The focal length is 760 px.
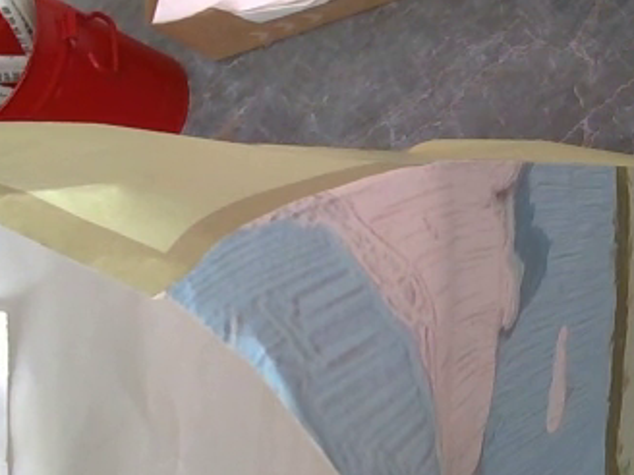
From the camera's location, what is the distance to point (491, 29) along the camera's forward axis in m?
0.411

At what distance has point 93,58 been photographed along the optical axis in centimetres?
48.9

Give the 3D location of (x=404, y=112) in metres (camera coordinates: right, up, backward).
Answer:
(0.051, 0.072, -0.436)

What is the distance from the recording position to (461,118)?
412mm

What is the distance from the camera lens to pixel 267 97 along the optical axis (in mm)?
507

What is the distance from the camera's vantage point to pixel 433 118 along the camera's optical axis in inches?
16.65

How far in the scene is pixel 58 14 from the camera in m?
0.480

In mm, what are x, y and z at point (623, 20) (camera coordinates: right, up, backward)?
(154, 110, -364)

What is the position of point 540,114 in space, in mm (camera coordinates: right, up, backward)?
(116, 64, -382)

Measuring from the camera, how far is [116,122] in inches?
20.33

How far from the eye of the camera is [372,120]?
0.450 metres

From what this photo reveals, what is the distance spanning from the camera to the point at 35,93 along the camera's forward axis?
47.4 cm

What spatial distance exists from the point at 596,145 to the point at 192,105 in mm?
297
